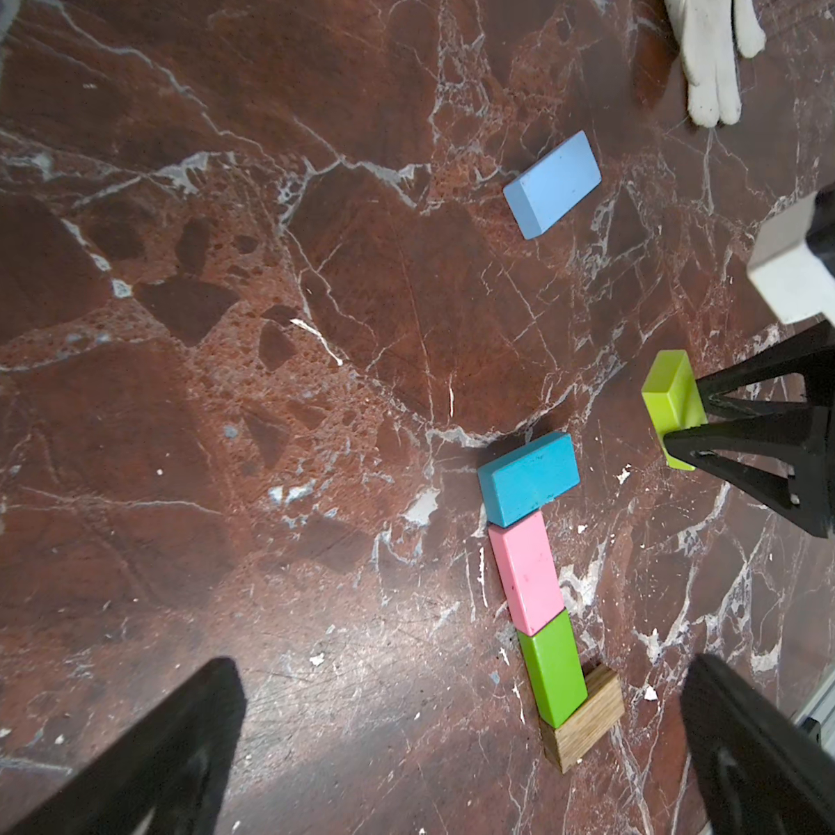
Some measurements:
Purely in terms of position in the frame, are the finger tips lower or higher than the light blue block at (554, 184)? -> lower
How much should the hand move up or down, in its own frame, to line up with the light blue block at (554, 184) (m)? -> 0.078 metres up
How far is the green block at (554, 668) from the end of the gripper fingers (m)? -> around 0.202 metres
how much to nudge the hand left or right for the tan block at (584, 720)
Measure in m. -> 0.075 metres right
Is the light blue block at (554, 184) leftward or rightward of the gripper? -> right
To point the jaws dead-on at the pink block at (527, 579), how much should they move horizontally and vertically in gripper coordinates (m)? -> 0.035 metres right, 0.103 metres down
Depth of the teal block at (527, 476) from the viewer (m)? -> around 0.254 metres
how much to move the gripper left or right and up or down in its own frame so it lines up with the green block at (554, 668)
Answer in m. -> 0.053 metres right, 0.156 metres down
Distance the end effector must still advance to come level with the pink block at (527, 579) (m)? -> around 0.129 metres
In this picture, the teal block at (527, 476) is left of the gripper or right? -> right
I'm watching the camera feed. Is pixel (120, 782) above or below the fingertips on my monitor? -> below
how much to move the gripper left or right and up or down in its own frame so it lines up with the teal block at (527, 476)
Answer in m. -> 0.035 metres right, 0.055 metres down
